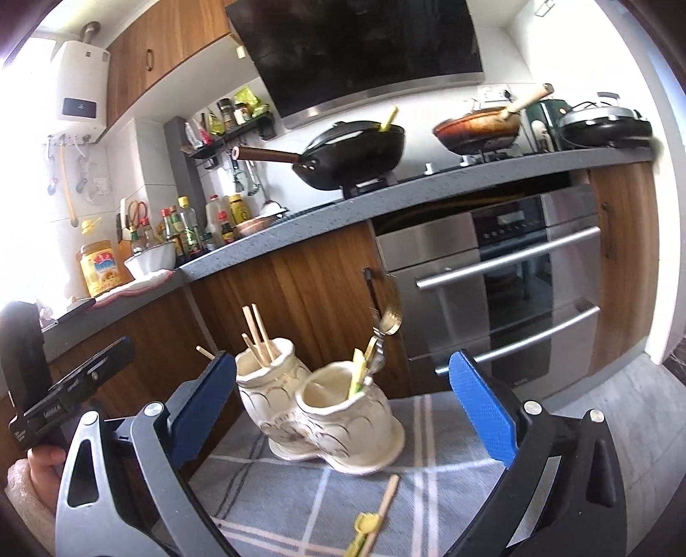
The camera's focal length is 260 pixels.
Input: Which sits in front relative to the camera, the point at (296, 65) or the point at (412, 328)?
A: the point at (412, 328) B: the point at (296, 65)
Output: A
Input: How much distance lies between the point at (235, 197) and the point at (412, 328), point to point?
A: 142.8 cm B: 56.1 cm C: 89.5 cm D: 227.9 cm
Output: C
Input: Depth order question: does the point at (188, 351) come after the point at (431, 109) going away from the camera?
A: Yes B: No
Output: B
